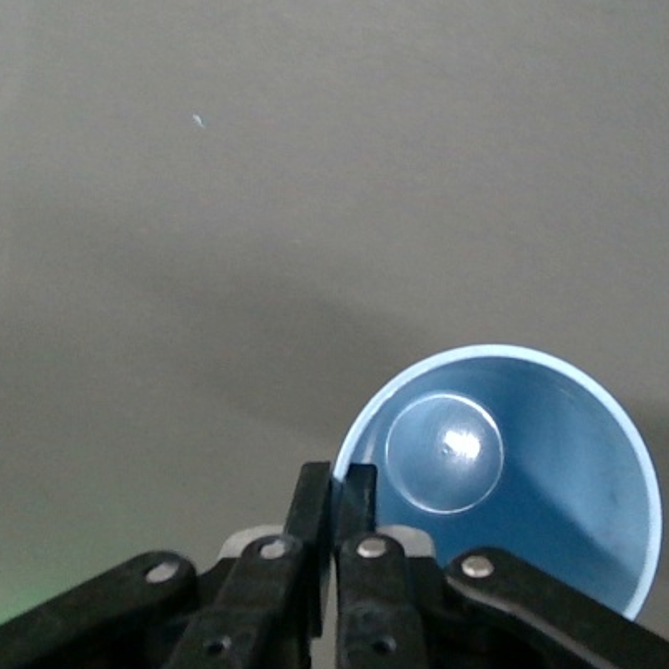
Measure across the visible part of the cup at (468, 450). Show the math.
Real span ≈ 7.3 cm
Edge pixels: (357, 417), (662, 508)
Apparent span = √((662 − 357)² + (508 − 417)²) = 318 px
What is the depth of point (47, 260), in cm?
42.6
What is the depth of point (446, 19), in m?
0.32
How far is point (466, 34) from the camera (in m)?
0.31
